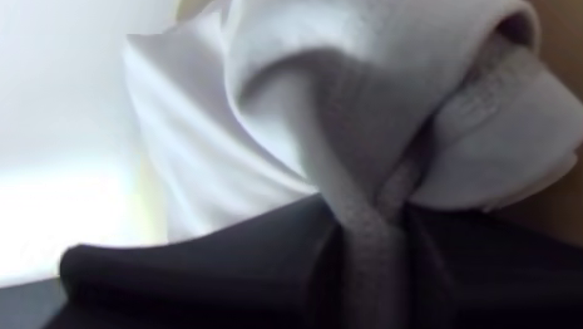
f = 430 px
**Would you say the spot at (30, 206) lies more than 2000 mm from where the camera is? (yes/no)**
no

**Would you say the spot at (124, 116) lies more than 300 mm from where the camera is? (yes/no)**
yes

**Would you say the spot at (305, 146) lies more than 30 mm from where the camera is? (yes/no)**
yes

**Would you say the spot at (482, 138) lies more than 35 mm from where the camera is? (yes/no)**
yes

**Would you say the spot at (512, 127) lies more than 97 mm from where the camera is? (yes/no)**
no

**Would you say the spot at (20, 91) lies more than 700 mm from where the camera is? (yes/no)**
no

